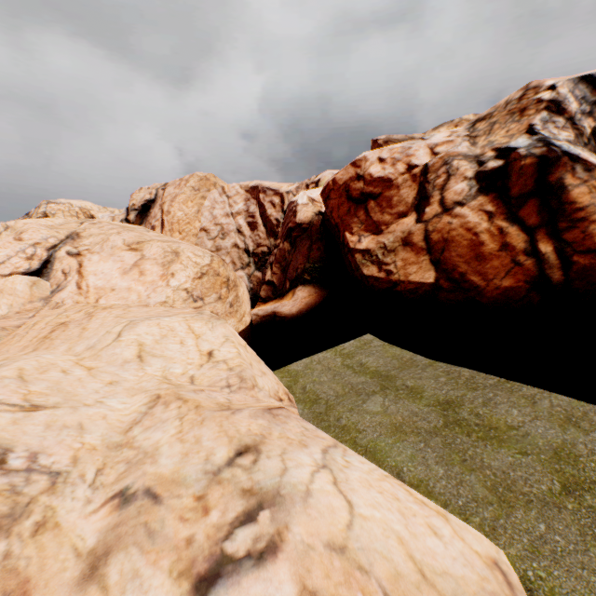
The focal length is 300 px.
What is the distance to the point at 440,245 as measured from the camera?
21672 mm

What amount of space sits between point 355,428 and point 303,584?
6.45 meters

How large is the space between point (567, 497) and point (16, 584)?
9289mm

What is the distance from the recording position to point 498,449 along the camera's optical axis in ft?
25.3

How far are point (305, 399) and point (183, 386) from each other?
5.41 meters

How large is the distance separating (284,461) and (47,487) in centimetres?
384

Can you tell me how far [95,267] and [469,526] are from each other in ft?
78.4

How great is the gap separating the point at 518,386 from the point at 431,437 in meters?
3.66

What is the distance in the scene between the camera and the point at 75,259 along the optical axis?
2114 centimetres

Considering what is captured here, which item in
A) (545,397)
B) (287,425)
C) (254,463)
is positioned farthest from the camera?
(545,397)

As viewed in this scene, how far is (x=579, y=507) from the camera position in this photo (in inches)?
234

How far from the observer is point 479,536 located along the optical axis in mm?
5602

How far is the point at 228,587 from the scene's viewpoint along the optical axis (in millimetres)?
3664

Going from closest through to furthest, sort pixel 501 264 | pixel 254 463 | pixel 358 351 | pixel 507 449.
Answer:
1. pixel 254 463
2. pixel 507 449
3. pixel 358 351
4. pixel 501 264

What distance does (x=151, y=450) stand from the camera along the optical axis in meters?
5.80

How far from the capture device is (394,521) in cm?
515

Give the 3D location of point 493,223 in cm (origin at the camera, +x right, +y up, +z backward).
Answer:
(1317, 500, -2011)

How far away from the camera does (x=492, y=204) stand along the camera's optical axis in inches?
794

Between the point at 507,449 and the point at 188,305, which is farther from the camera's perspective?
the point at 188,305

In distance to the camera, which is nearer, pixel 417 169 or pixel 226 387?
pixel 226 387

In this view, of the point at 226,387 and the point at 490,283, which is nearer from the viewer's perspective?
the point at 226,387

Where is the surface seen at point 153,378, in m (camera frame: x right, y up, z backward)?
(-4.35, -2.42, -8.95)

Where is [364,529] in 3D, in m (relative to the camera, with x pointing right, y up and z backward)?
(1.07, -3.72, -4.79)
